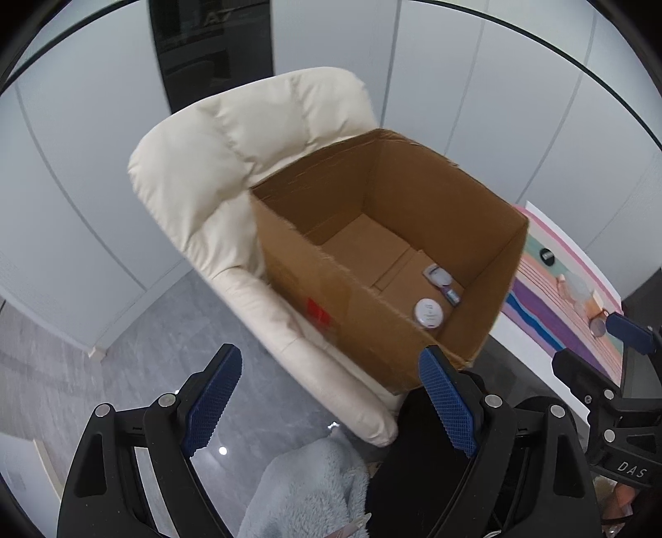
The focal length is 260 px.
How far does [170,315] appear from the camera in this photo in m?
0.84

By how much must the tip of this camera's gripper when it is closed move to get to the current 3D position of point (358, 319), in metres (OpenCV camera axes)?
(0.031, 0.007, 0.136)

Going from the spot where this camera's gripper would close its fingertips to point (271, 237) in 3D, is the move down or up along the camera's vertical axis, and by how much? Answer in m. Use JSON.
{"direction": "up", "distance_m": 0.085}

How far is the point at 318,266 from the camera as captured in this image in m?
0.25

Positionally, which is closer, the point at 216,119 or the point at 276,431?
the point at 216,119

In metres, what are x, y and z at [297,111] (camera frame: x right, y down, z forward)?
(-0.061, -0.319, 0.405)

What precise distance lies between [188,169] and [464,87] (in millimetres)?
1223

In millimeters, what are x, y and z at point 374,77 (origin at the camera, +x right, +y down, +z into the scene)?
(227, -1016, 962)

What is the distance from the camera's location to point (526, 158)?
817 millimetres

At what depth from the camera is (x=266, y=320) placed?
309mm

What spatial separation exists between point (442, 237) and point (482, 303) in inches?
7.55

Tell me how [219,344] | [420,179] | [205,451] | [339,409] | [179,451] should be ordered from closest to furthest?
[179,451]
[339,409]
[420,179]
[205,451]
[219,344]

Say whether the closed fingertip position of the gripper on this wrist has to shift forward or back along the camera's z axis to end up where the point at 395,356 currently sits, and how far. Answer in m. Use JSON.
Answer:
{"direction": "forward", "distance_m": 0.133}

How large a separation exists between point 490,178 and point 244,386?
1430 mm

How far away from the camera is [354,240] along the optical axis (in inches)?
20.23

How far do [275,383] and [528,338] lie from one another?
0.71m

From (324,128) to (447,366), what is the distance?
50.0 centimetres

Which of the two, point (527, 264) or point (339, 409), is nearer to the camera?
point (339, 409)

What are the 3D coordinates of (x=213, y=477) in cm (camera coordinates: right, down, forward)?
(-36.9, 63.0, 56.6)

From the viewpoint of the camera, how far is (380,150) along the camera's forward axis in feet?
1.33

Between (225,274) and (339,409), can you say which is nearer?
(339,409)

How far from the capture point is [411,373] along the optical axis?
26.6 cm

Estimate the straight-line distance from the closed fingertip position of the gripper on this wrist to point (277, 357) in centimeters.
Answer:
17.9

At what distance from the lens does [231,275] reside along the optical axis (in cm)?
34.9

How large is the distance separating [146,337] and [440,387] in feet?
3.43

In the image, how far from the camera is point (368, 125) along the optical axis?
18.68 inches

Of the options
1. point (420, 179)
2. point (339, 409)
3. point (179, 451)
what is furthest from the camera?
point (420, 179)
